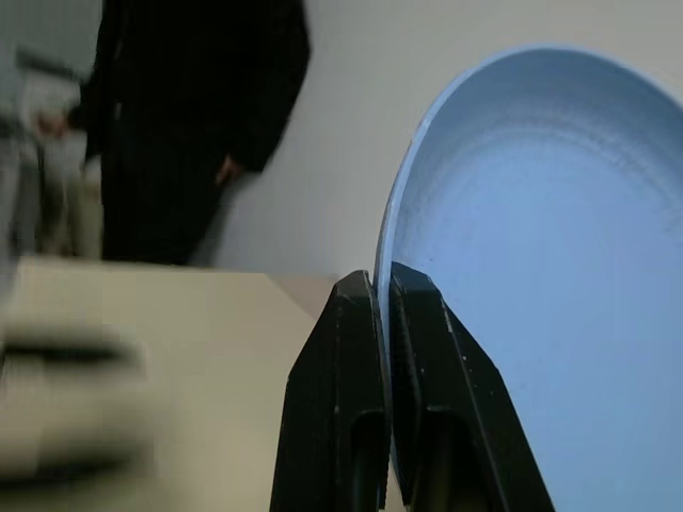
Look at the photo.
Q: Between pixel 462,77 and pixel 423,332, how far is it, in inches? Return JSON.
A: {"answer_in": 2.9}
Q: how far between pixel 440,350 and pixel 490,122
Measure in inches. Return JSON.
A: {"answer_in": 3.7}
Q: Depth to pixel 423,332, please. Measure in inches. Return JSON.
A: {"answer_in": 2.8}
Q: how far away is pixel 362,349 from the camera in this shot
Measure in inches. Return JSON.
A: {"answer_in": 2.7}
